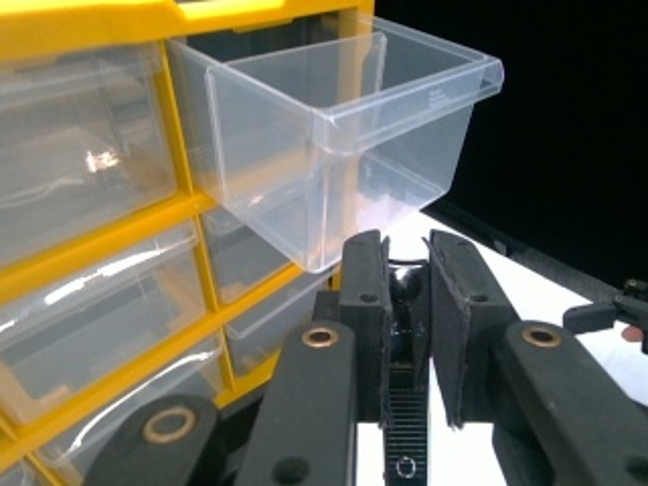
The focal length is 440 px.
The straight-line distance between the drawer at column 337, row 130 and point column 158, row 146 is 11.1 centimeters.
The z-distance from the camera to the drawer at column 337, row 130 is 15.6 centimeters.
Of point column 248, row 229 and point column 158, row 146, the more remote from the camera is point column 248, row 229.
